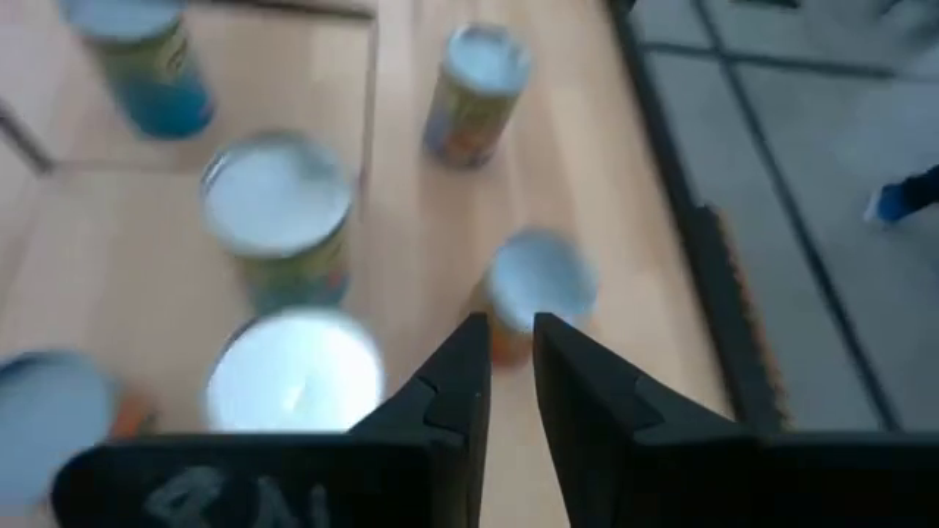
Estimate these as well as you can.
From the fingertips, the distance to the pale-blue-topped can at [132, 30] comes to 0.33 m.
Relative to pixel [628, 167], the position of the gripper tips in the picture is lower.
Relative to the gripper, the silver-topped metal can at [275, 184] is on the left.
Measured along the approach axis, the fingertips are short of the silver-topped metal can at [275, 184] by 0.13 m.
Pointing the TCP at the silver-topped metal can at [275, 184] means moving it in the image up.
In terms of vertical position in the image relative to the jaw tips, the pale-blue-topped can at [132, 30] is further up.
